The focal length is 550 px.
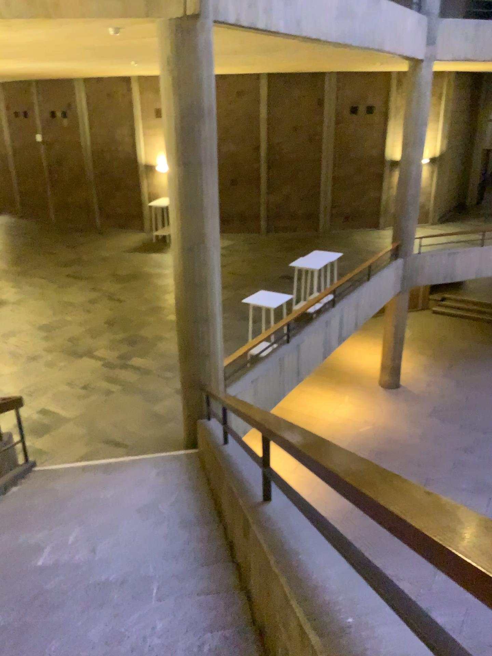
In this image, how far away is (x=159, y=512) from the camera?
395 cm

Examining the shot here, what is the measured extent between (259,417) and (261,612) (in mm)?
701

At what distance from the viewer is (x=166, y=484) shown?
4.72m

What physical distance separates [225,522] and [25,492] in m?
2.52

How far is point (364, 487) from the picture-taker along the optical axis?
110cm

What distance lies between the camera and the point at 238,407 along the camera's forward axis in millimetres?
2627

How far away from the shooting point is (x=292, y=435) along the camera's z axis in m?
1.72

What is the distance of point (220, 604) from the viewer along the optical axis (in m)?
2.38

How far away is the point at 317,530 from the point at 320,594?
17 cm

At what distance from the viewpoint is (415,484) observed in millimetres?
1058

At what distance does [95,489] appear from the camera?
4.77 meters

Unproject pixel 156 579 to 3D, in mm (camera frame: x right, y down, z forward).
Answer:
(-462, 1345, 2859)

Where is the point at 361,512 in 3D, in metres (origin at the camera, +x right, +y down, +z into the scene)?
(0.25, 0.42, 1.20)

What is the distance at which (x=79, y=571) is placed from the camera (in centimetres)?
302

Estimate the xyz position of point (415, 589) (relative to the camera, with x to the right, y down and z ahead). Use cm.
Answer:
(32, 51, 104)
